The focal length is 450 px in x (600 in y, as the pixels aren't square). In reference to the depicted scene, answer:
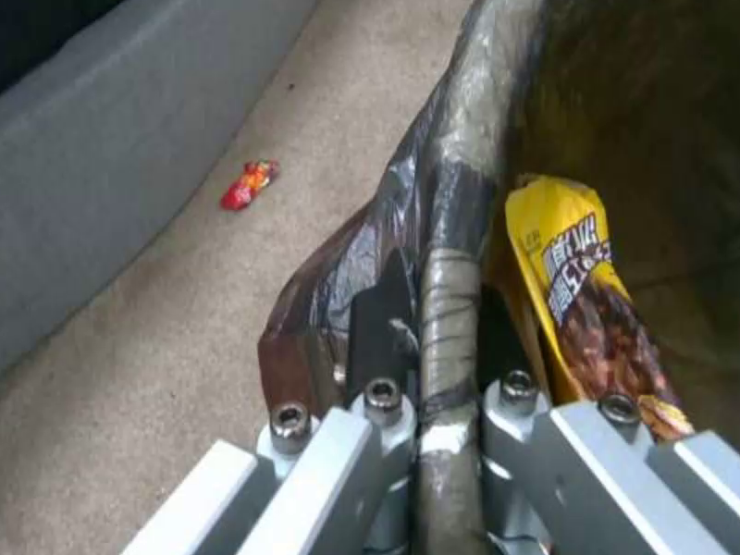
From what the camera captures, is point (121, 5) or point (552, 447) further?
point (121, 5)

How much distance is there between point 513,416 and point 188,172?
1.750 feet

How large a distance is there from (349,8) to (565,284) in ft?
2.385

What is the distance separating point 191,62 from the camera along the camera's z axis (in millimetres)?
500

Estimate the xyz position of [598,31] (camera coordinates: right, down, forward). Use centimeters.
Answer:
(8.1, -6.5, 16.0)

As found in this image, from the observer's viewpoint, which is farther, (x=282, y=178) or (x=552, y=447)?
(x=282, y=178)

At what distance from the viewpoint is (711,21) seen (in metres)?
0.175

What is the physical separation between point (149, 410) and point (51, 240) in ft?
0.494

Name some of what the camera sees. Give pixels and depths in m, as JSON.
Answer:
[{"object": "yellow snack wrapper", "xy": [575, 271], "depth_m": 0.212}, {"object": "small red wrapper", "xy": [249, 184], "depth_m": 0.578}]

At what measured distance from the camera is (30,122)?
35.8 centimetres

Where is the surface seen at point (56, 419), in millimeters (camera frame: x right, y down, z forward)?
(-301, 102, 420)

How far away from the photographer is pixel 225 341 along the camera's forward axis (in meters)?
0.473

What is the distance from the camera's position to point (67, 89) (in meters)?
0.377

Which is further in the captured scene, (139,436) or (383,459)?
(139,436)

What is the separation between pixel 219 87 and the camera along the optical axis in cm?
56.2

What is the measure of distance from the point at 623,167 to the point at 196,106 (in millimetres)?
462

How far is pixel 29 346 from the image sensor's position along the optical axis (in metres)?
0.444

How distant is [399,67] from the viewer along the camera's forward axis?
73.9cm
